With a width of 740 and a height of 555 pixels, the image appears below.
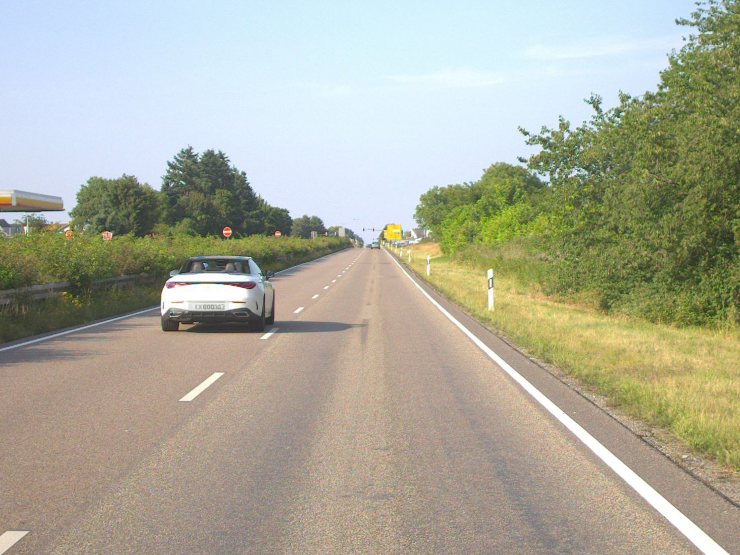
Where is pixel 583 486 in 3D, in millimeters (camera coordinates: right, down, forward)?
(1383, 1344, 11266)

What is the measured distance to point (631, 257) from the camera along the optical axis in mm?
47157

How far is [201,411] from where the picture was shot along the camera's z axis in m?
16.2

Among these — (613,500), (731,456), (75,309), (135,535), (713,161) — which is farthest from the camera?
(713,161)

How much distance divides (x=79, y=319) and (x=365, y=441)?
20.5 metres

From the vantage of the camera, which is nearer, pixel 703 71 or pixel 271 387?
pixel 271 387

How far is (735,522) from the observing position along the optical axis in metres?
9.80

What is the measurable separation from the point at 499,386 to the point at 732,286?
81.2ft

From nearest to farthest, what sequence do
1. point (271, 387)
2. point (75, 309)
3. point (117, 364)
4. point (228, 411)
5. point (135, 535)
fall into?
point (135, 535) → point (228, 411) → point (271, 387) → point (117, 364) → point (75, 309)

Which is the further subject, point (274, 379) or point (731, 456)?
point (274, 379)

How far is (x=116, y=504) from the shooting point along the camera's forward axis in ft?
34.2

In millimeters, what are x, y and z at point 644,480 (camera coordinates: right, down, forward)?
(1821, 1339, 11545)

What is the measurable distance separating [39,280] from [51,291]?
72.2 inches

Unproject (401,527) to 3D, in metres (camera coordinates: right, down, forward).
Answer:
(0.17, 1.37, 9.59)

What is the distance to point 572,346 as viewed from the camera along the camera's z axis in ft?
86.2

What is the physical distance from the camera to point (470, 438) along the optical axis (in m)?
14.1

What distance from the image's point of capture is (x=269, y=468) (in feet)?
39.8

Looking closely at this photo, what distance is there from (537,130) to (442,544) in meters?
40.4

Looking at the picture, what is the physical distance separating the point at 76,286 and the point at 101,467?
25604 mm

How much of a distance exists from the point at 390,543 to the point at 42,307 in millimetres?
23221

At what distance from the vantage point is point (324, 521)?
9.79 metres

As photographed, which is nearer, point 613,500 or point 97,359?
point 613,500

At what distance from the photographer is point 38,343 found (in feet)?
89.3
